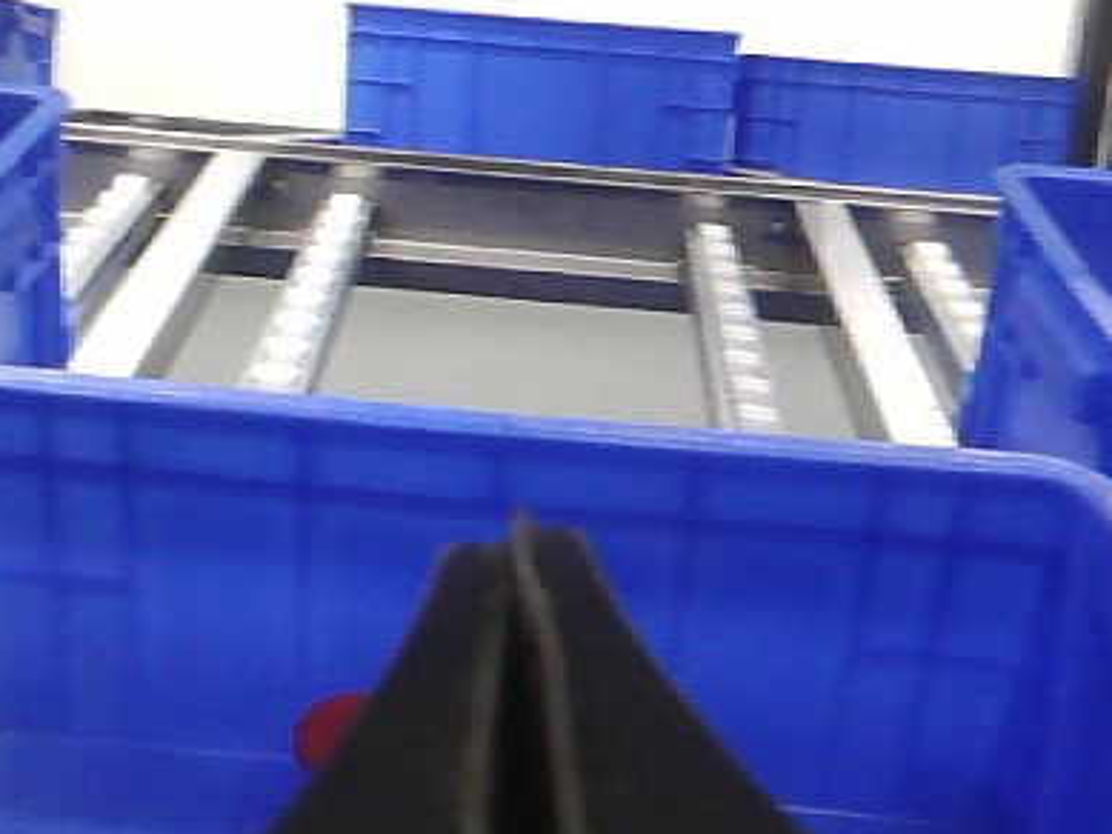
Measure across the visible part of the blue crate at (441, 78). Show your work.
Physical size ≈ 42.0 cm
Edge pixels: (349, 74), (734, 104)
Apparent size = √((734 - 349)² + (104 - 74)²) = 386 px
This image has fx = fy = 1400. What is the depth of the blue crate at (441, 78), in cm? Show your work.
Depth = focal length × physical size / apparent size = 1400 × 42.0 / 386 = 152.3 cm
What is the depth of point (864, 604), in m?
0.512
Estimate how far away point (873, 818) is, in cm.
54.7
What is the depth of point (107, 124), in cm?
125.9
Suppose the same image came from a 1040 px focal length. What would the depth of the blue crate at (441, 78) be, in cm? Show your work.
Depth = focal length × physical size / apparent size = 1040 × 42.0 / 386 = 113.2 cm
